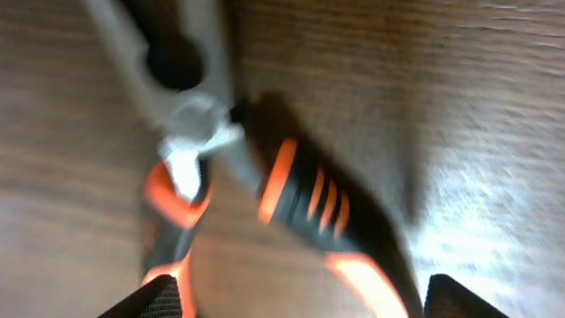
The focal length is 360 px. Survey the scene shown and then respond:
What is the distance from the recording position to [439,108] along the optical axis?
0.286 feet

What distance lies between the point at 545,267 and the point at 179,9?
124 mm

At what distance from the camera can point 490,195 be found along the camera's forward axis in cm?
9.6

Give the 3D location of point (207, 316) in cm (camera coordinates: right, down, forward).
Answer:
(-2.9, 6.2, 14.3)

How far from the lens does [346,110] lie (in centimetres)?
9.2

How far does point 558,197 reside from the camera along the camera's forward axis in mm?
93

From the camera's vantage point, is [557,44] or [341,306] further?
[341,306]

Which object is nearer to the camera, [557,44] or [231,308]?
[557,44]

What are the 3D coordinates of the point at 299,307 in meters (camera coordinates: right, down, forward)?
(0.006, 0.054, 0.131)

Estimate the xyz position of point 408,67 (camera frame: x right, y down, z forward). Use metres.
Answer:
(0.030, -0.021, 0.084)

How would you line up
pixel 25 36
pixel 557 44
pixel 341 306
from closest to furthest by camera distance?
pixel 557 44, pixel 25 36, pixel 341 306

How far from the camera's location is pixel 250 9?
0.277 ft

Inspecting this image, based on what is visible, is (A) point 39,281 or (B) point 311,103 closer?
(B) point 311,103

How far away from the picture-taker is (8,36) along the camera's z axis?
0.099 m

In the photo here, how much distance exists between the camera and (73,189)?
4.81 inches

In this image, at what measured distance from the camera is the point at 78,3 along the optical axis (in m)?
0.091

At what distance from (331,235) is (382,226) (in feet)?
0.079

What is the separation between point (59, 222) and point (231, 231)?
0.063m

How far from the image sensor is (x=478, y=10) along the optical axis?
75 mm

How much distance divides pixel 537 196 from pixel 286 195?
67mm

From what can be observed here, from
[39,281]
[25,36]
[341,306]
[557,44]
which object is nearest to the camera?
[557,44]
